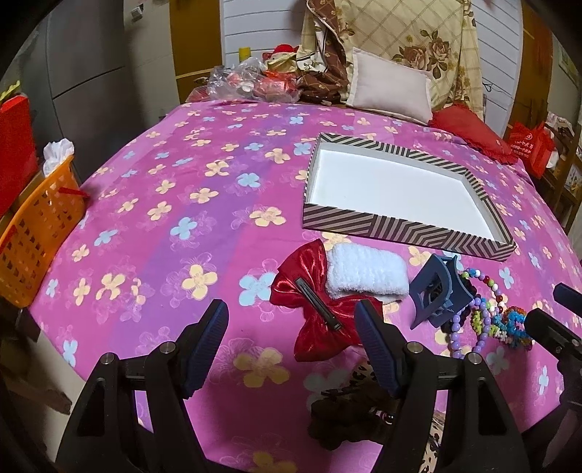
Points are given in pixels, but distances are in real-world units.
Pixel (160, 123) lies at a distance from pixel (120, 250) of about 20 inches.
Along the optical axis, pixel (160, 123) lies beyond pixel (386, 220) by 12 inches.
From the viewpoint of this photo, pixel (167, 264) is 9 inches away.
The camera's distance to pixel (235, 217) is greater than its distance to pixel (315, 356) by 5 inches.
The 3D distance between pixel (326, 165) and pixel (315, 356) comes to 12 inches.
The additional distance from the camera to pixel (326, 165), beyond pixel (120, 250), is 5 inches.
